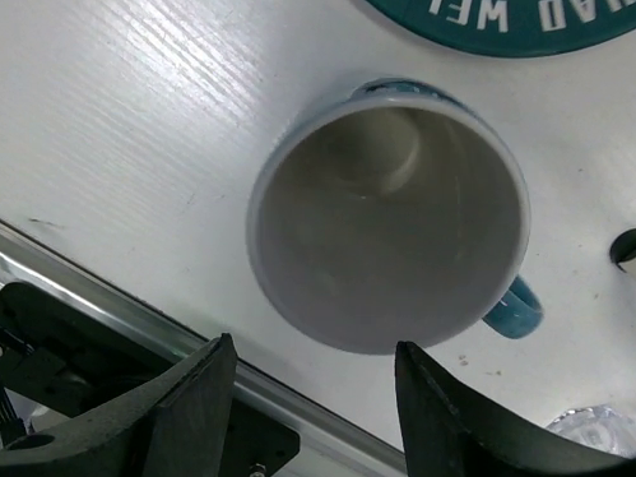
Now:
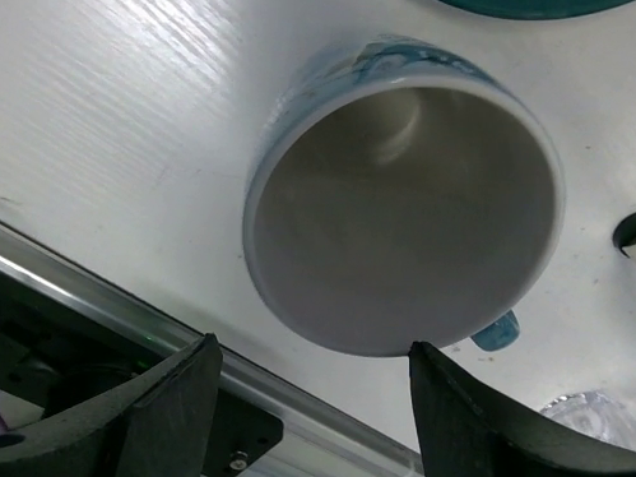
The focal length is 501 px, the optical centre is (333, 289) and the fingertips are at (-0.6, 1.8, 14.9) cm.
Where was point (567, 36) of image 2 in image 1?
[553, 71]
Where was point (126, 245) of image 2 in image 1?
[157, 266]
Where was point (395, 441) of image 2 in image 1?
[401, 454]
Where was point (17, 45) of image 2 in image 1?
[66, 87]
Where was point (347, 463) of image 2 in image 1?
out of view
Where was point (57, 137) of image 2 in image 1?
[98, 167]
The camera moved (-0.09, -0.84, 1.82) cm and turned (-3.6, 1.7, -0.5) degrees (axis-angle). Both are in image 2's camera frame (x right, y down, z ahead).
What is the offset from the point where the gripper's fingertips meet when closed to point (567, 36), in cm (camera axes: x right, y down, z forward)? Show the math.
In image 1: (553, 71)
Lens distortion: small
Without the rotation = (553, 71) rotated by (3.6, -1.7, 0.5) degrees = (544, 37)
Parallax in x = 544 - 567 = -23 px
Pixels from centre = 544 - 333 = 211 px
Depth = (focal length * move right - pixels from centre * move ahead) / parallax = (501 * (-0.09) - 211 * 1.82) / (-23) = (-45.09 - 384.02) / (-23) = -429.11 / (-23) = 18.7 cm
Right of the camera: about 8.9 cm
Down from the camera: about -9.6 cm
Offset = (right, down, depth) - fingertips = (8.9, -9.6, 18.7) - (-0.6, 1.8, 14.9) = (9.5, -11.4, 3.8) cm
Would the fingertips close on that exact spot? no
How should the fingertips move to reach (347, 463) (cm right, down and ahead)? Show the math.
In image 1: out of view, so can't triangulate
Depth: about 35.3 cm
Right of the camera = (x - centre x) * depth / focal length = (347 - 333) * 35.3 / 501 = 1.0 cm
Down from the camera = (y - centre y) * depth / focal length = (463 - 289) * 35.3 / 501 = 12.3 cm
Offset = (right, down, depth) - fingertips = (1.0, 12.3, 35.3) - (-0.6, 1.8, 14.9) = (1.6, 10.5, 20.4) cm
Would the fingertips close on that exact spot? no
